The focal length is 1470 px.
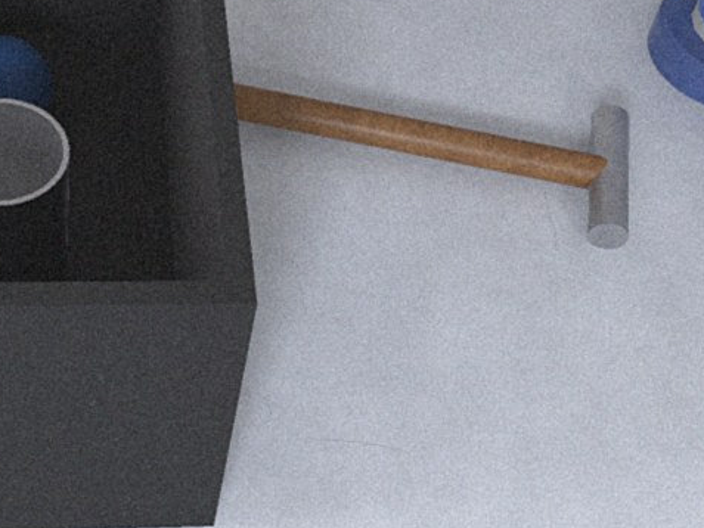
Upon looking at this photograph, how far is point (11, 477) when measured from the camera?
0.754m

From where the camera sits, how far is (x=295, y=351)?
908mm

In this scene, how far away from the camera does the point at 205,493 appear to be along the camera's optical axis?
0.795 metres

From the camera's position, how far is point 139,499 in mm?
791

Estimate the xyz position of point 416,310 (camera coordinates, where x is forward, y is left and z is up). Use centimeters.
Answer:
(94.2, -4.1, -3.0)

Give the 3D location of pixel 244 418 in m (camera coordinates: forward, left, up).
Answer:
(0.874, 0.064, -0.092)

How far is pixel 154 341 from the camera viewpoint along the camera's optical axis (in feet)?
2.194

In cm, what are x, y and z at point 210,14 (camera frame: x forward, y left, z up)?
(76.0, 7.4, 13.0)

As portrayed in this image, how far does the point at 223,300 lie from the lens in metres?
0.653

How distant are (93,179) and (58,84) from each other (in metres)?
0.088

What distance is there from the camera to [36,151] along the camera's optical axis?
0.870 metres

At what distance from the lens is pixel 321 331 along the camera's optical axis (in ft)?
3.019

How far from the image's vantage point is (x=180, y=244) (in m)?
0.883
